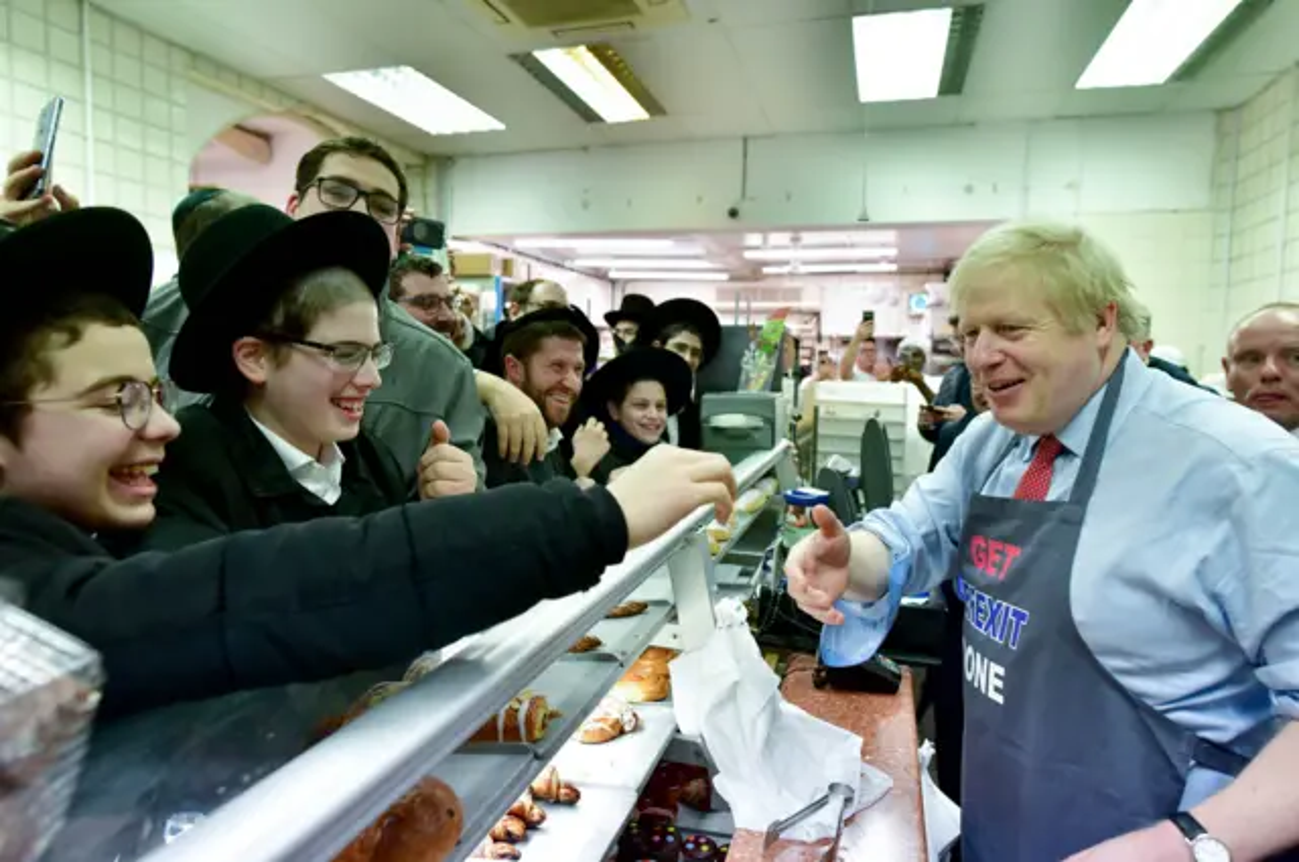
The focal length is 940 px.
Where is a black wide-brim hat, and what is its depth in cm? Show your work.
Pixel: (260, 278)
Edges: (171, 355), (362, 213)
Size in the image = sqrt((362 - 171)^2 + (355 - 213)^2) = 238 px
Actual size: about 29.7 cm
Distance = focal length * actual size / size in the image = 940 * 29.7 / 238 = 117.3 cm
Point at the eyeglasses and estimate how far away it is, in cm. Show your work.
Pixel: (339, 351)
Edges: (258, 337), (390, 360)
Size in the image = sqrt((390 - 258)^2 + (360 - 337)^2) = 134 px
Actual size: about 17.0 cm
Distance = focal length * actual size / size in the image = 940 * 17.0 / 134 = 119.3 cm
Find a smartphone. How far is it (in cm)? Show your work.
Pixel: (47, 145)
Edges: (37, 197), (55, 96)
Size in the image = sqrt((55 - 37)^2 + (197 - 96)^2) = 103 px
Actual size: about 15.9 cm
Distance = focal length * actual size / size in the image = 940 * 15.9 / 103 = 145.1 cm
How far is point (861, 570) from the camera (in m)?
1.51
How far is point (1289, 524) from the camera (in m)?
1.10
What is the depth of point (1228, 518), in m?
1.14
